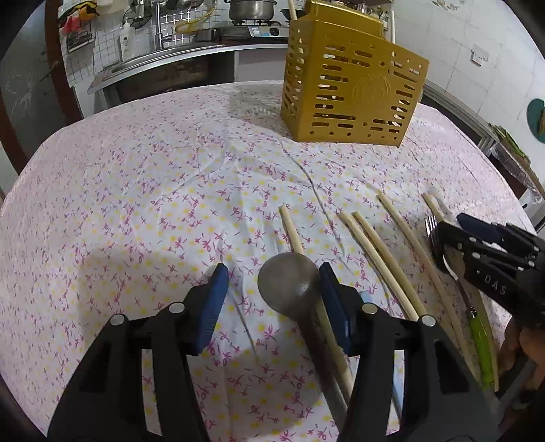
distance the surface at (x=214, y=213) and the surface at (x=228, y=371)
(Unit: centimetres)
About 10.5 centimetres.
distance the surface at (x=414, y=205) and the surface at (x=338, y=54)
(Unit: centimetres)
About 15.6 centimetres.
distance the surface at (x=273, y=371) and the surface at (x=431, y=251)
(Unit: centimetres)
About 15.2 centimetres.
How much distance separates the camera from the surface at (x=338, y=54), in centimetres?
About 13.8 centimetres.
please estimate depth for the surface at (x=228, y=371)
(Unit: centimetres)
About 8.7 centimetres.
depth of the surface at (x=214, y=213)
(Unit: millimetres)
About 147 millimetres.
